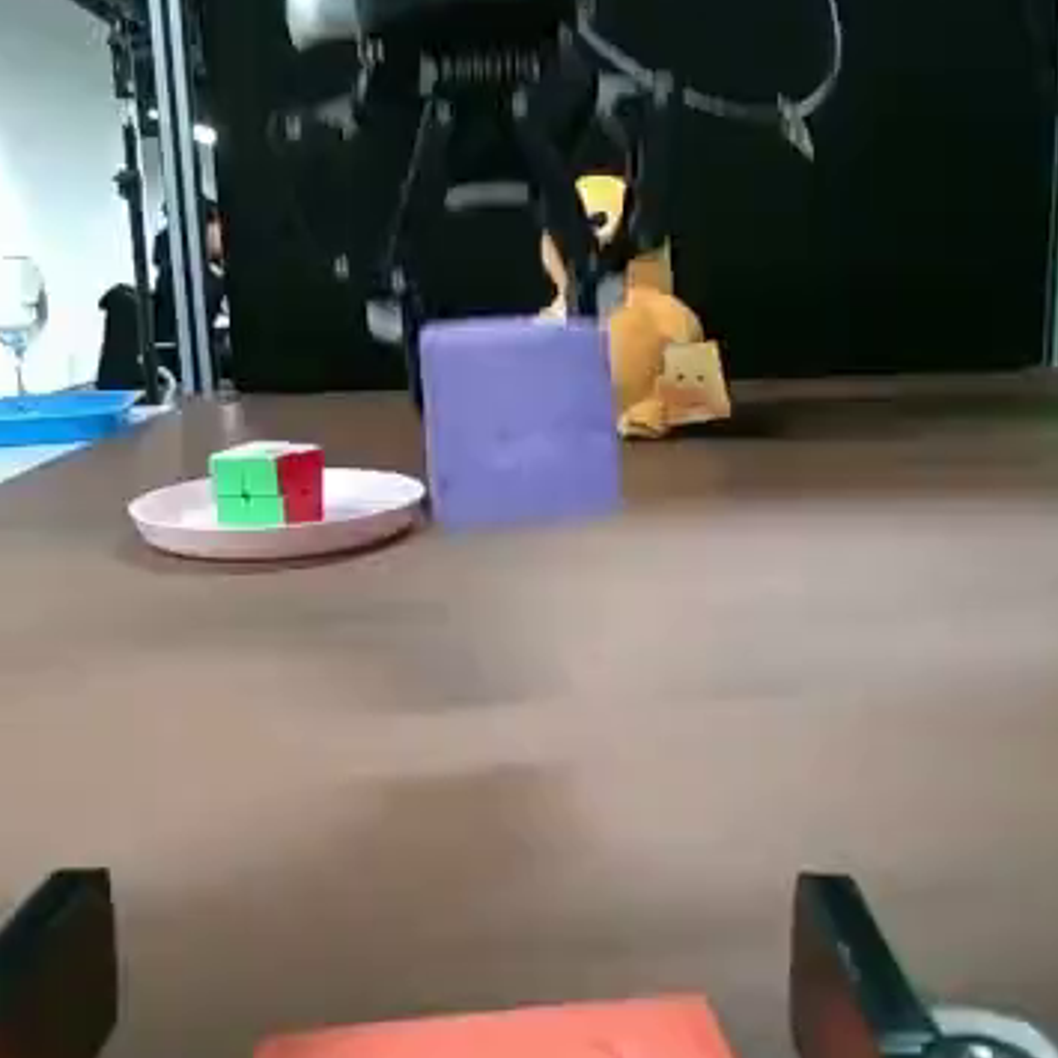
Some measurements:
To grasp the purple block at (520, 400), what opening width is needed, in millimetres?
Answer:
56mm.
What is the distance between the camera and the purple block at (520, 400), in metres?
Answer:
0.344m.
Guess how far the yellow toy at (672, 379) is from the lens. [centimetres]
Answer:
103.1cm.
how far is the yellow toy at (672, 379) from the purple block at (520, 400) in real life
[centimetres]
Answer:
70.6cm.
